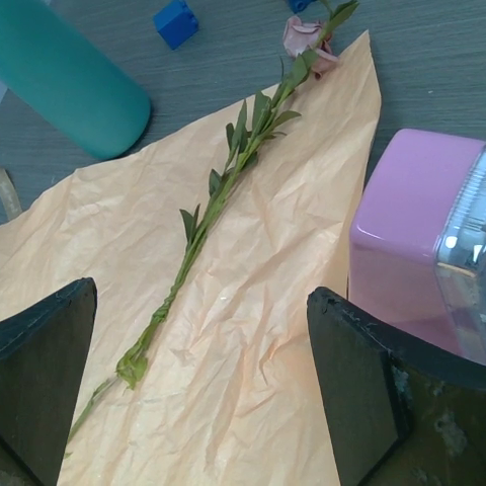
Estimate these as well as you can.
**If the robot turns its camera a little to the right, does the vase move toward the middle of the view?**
No

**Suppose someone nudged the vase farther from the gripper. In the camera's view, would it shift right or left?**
Left

